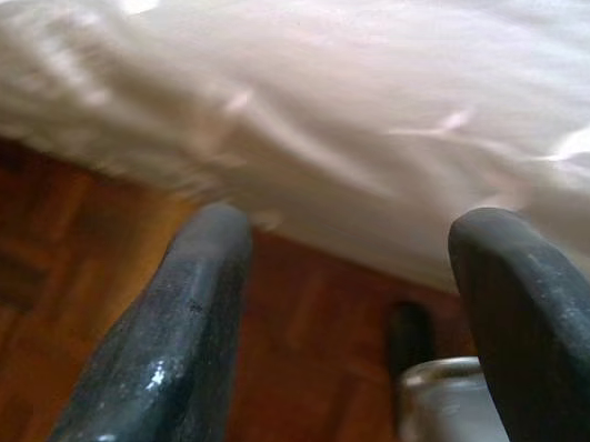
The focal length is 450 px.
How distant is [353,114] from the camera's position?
0.261 meters

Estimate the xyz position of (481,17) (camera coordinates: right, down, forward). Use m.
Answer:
(0.107, -0.117, 0.242)

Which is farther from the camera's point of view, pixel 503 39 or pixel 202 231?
pixel 503 39

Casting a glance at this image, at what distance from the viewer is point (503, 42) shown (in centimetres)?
24.0

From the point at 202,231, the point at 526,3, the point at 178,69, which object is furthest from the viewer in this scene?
the point at 178,69

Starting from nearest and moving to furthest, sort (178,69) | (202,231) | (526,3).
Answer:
1. (202,231)
2. (526,3)
3. (178,69)

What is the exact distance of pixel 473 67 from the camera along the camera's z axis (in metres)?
0.243

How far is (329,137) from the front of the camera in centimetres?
27.0

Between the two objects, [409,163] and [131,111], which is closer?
[409,163]

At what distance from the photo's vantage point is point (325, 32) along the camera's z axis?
26.0 centimetres

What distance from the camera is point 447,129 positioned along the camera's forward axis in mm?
249

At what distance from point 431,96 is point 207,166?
0.165 metres

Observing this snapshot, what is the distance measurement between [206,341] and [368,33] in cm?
23.6

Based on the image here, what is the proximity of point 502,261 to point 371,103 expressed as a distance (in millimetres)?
196

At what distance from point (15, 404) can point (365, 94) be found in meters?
0.973

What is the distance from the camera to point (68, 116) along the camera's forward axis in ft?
1.117

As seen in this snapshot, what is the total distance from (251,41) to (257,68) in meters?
0.016

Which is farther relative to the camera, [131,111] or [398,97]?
[131,111]

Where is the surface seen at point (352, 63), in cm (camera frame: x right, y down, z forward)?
(3.4, -9.3, 25.7)

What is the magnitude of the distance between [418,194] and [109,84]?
0.719ft

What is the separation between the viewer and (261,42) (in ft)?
0.878

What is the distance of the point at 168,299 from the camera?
0.066 metres

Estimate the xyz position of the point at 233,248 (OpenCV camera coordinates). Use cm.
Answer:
(-1.1, 0.5, 8.3)
